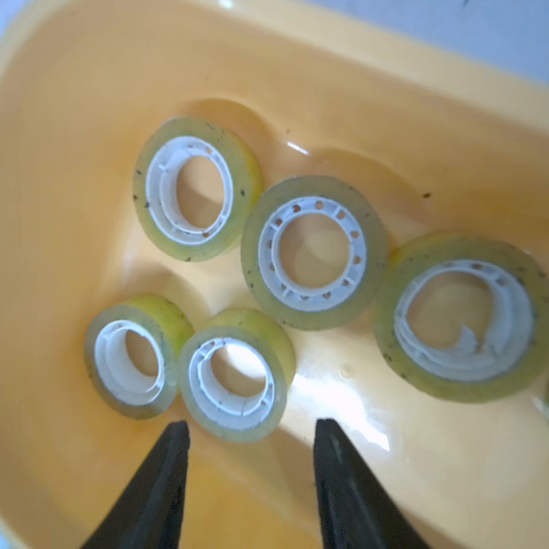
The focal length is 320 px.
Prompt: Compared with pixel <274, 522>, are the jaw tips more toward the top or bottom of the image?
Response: top

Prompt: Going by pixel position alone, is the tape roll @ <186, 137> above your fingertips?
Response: yes

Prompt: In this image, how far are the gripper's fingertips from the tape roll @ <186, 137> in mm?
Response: 94 millimeters

